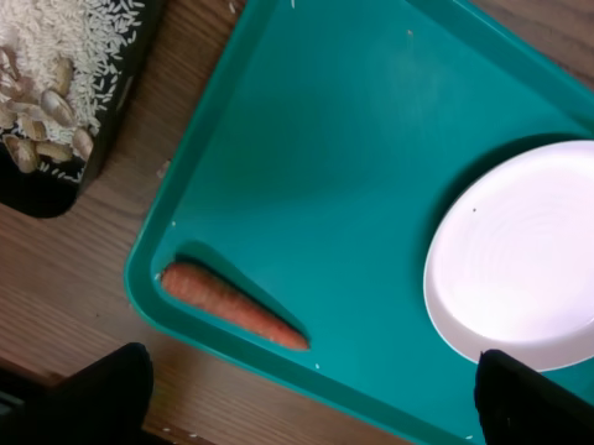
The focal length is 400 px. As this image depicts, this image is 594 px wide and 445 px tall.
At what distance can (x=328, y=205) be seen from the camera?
0.289 metres

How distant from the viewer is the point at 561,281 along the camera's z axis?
30.5 centimetres

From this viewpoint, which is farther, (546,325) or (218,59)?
(546,325)

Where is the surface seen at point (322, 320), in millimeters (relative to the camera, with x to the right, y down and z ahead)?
(21, 80, 327)

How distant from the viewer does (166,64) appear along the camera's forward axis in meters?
0.259

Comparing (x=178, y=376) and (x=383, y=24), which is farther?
(x=178, y=376)

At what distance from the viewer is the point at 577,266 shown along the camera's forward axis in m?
0.300

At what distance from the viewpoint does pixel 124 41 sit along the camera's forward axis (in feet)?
0.826

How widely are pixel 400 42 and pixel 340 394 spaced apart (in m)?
0.283

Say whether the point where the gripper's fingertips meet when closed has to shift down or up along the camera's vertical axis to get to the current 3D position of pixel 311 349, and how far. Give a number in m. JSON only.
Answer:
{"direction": "down", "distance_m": 0.073}

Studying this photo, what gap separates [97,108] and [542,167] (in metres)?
0.303

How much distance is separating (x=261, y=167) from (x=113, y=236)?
0.414 ft

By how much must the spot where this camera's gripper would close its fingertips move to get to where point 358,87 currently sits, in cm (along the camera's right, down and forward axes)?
(3.6, -12.1, 16.3)

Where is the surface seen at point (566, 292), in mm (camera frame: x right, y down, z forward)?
(215, 56, 309)

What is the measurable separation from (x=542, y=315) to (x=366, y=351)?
0.147 meters

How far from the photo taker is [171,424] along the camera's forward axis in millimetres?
379

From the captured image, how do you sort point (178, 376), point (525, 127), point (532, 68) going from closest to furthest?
point (532, 68)
point (525, 127)
point (178, 376)

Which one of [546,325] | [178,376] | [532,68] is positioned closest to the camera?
[532,68]

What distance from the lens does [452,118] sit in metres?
0.263

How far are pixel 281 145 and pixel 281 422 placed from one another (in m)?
0.259

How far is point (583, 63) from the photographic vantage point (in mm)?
250

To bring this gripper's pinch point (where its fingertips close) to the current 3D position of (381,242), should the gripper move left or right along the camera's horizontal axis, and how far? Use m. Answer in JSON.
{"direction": "right", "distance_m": 0.060}

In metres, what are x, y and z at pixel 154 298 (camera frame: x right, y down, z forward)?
(-0.111, 0.059, 0.318)

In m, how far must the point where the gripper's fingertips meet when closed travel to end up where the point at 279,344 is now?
0.233

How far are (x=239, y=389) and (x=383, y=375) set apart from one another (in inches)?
5.05

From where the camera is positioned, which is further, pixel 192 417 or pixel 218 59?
pixel 192 417

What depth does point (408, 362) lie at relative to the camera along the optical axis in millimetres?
341
